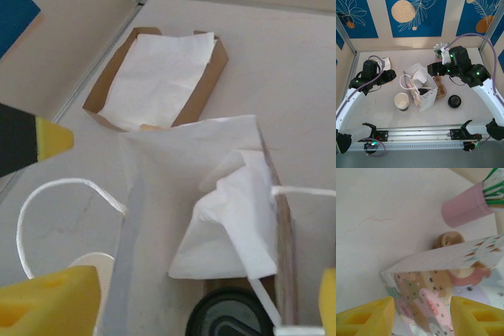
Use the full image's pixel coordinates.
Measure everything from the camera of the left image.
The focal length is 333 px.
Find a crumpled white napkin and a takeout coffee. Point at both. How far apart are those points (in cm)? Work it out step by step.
Crumpled white napkin: at (228, 218), depth ~ 28.1 cm
Takeout coffee: at (231, 334), depth ~ 29.2 cm
Gap across the image ~ 10.5 cm
Depth gap = 29.2 - 28.1 = 1.1 cm
Distance = sqrt(gap across the image**2 + depth gap**2) = sqrt(10.5**2 + 1.1**2) = 10.6 cm
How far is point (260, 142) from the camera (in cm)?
25.6
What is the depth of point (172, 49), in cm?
64.6
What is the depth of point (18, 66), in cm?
69.5
